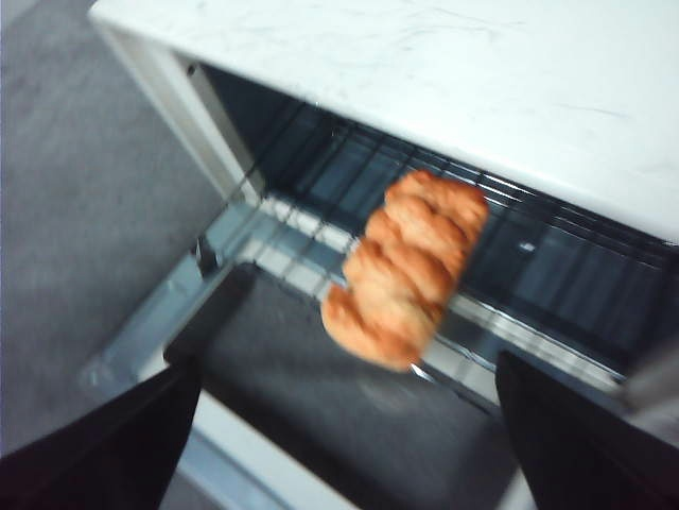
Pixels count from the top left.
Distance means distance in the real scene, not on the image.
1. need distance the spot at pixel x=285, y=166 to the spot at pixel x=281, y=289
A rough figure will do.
Roughly 9 cm.
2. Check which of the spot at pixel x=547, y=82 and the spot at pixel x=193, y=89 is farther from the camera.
The spot at pixel x=193, y=89 is the farther one.
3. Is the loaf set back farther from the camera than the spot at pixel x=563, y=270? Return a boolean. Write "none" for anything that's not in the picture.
False
